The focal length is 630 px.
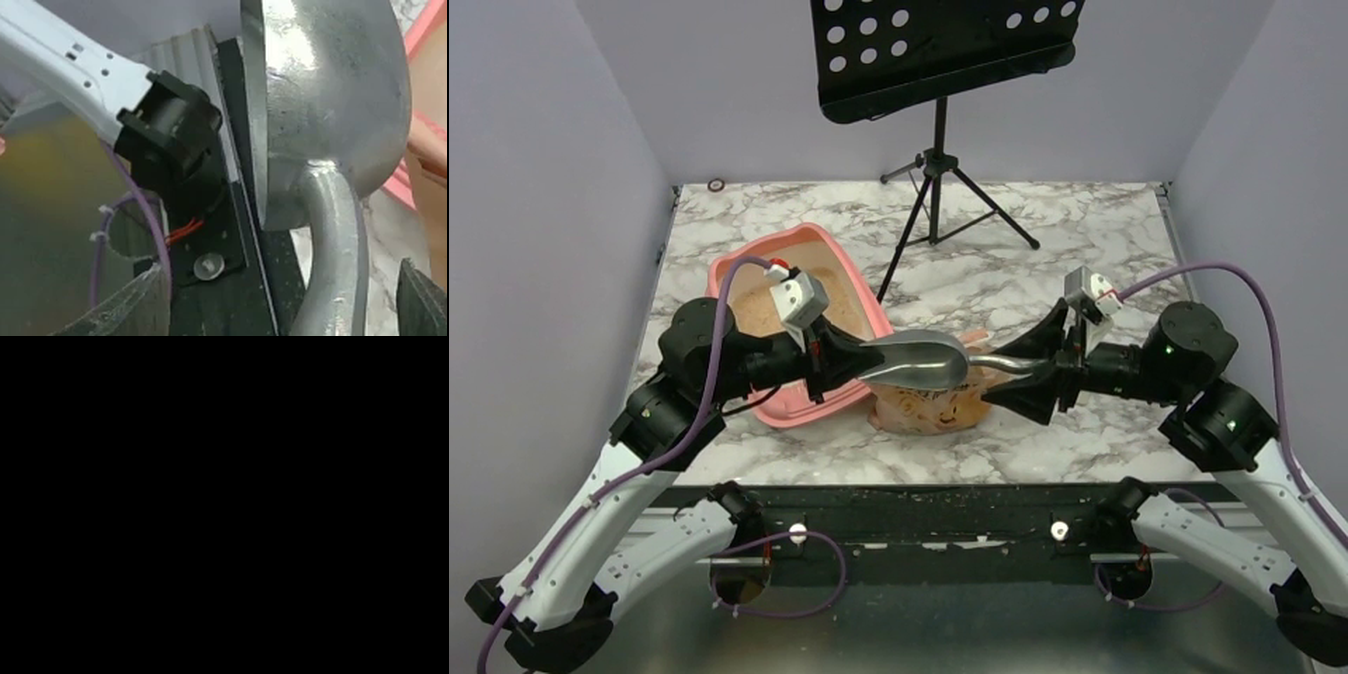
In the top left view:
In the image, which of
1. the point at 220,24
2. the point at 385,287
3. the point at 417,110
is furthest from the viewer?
the point at 220,24

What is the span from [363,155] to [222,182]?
48.9 cm

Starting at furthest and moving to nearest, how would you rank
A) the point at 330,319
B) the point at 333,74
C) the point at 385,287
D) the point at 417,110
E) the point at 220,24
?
1. the point at 220,24
2. the point at 417,110
3. the point at 385,287
4. the point at 333,74
5. the point at 330,319

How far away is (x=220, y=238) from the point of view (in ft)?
2.023

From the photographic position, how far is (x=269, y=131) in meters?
0.144

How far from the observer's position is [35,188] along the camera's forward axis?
2.501ft

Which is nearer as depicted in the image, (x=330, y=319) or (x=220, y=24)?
(x=330, y=319)

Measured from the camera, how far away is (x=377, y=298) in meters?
0.521

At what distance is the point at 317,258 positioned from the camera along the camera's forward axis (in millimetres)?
128

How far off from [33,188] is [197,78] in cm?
23.4

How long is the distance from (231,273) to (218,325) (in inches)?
2.12

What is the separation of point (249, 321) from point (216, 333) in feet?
0.099

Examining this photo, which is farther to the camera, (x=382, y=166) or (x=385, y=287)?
(x=385, y=287)

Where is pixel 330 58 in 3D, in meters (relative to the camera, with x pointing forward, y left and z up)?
(0.145, -0.025, 0.026)

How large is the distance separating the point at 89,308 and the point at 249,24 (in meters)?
0.439

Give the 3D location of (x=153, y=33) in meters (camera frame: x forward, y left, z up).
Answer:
(0.856, 0.090, 0.176)

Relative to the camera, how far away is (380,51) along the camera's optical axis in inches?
6.01

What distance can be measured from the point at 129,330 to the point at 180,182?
0.477 metres

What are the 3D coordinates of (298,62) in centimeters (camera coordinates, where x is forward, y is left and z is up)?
(14.3, -1.7, 2.4)

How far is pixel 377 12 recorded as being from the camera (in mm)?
156

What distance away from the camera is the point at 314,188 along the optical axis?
0.143 metres

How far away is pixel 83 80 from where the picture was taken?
0.542 metres

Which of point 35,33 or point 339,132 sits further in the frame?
point 35,33
